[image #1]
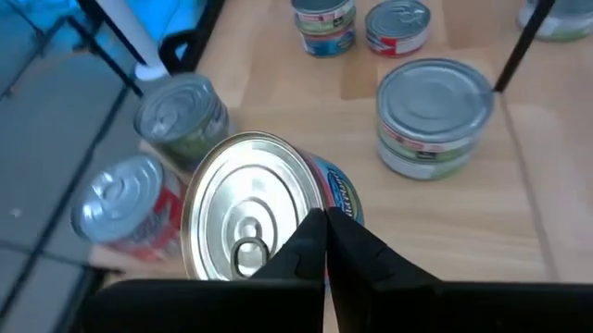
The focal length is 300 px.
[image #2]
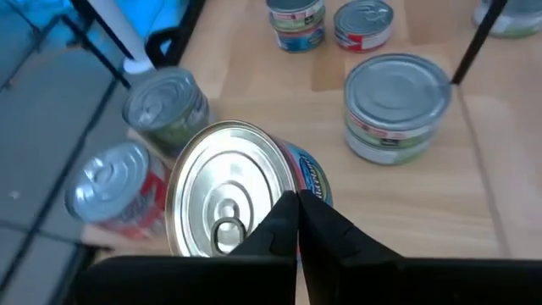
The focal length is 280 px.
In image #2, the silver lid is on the right.
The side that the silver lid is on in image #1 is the right.
